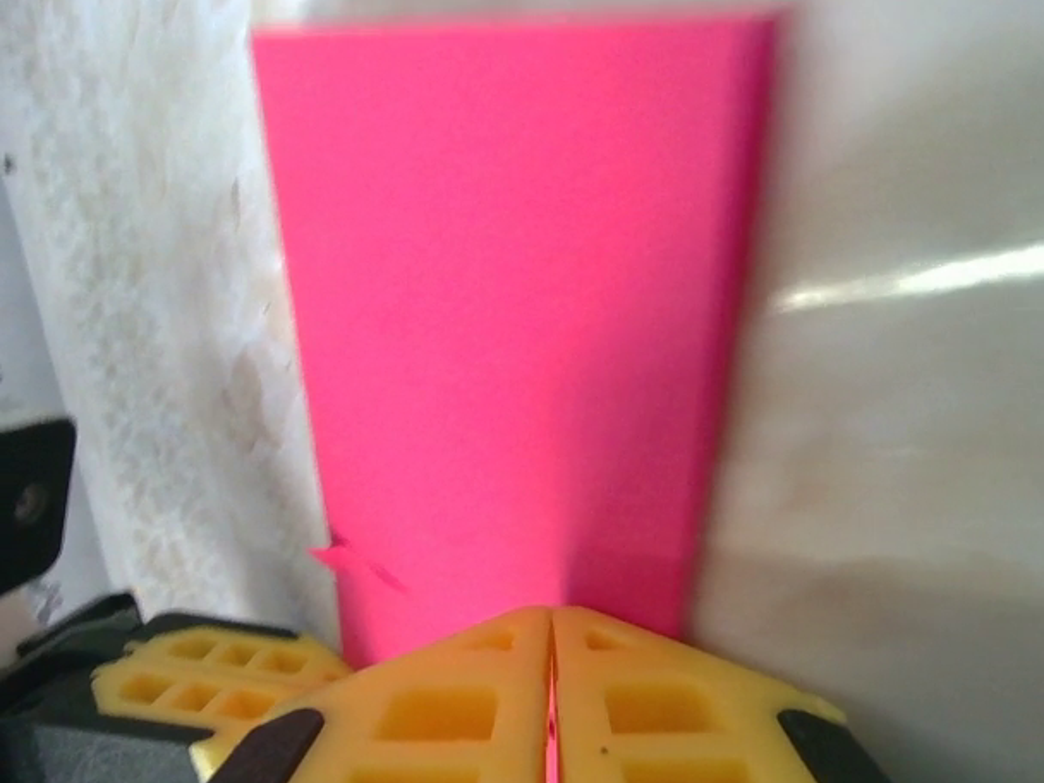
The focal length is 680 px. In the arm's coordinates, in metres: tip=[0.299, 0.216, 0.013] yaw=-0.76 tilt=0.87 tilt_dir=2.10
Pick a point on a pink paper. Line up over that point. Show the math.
Pink paper: at (517, 196)
Going straight down, the gripper lands at: (576, 626)
Offset right in the picture ~ -0.001 m
Offset up in the picture ~ 0.059 m
Picture right, in the arm's axes = (cos(yaw), sin(yaw)) = (cos(-0.76), sin(-0.76)) = (0.725, -0.689)
Picture up, in the arm's axes = (-sin(yaw), cos(yaw)) = (0.689, 0.725)
Move = offset right * picture right + offset up * picture up = -0.001 * (0.725, -0.689) + 0.059 * (0.689, 0.725) = (0.040, 0.043) m
New position = tip + move = (0.299, 0.216) + (0.040, 0.043) = (0.339, 0.259) m
Distance to move = sqrt(0.040**2 + 0.043**2) = 0.059 m
Lined up before moving (within 0.02 m)? 0.059 >= 0.02, so no
